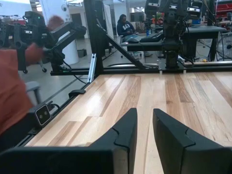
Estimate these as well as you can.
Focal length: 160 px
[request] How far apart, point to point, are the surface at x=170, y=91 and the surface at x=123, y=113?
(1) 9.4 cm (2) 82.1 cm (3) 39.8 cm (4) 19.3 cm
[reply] 4
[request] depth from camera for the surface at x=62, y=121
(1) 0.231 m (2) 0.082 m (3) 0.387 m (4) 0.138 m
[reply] 3
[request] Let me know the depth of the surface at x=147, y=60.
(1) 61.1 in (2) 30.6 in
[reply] 2
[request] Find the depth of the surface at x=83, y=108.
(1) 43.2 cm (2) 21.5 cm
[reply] 1
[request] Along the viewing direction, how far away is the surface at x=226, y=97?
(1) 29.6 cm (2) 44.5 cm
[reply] 2
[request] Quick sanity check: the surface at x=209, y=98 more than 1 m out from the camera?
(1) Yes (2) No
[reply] 2
